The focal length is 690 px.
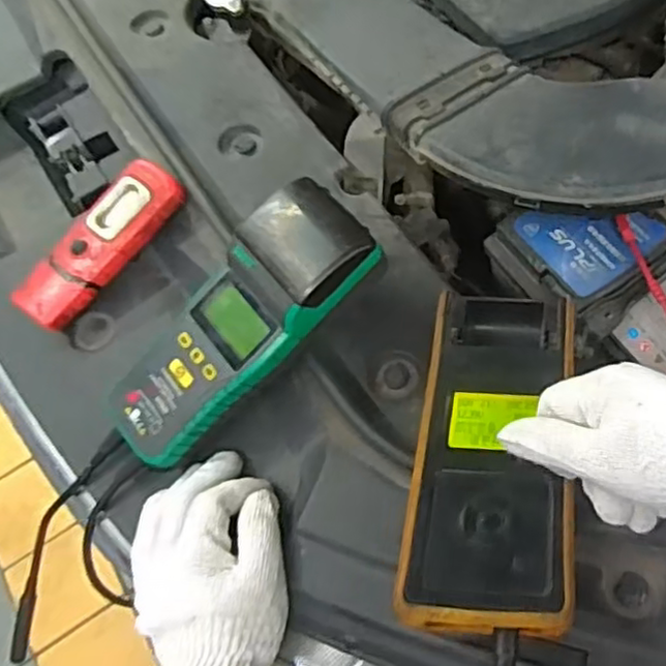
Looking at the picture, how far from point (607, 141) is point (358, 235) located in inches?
8.90

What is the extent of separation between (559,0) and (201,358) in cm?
52.6

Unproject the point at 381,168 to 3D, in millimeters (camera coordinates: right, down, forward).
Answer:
(55, -157, 668)

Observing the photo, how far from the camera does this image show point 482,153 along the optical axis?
569mm

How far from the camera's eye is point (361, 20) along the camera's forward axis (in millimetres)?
771

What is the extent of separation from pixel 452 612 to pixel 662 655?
0.459ft

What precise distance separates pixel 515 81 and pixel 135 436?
1.445 feet

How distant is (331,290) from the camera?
51.1 cm

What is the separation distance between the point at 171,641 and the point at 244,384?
0.17 m

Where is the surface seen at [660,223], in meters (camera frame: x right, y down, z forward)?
(0.313, -0.104, 0.596)

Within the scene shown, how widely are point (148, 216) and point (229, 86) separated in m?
0.17

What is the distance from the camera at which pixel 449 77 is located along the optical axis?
641 millimetres

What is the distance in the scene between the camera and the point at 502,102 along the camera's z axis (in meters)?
0.60

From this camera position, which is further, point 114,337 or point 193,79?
point 193,79

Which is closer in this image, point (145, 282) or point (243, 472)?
point (243, 472)

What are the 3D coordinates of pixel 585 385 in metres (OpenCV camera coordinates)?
(0.150, 0.031, 0.377)

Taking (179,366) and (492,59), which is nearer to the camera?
(179,366)

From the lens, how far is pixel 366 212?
621mm

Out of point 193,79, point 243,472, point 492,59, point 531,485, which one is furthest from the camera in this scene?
point 193,79

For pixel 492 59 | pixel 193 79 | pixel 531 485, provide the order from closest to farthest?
pixel 531 485 < pixel 492 59 < pixel 193 79

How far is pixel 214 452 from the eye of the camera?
561 mm

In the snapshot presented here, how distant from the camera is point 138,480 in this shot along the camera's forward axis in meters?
0.58

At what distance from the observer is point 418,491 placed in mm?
422
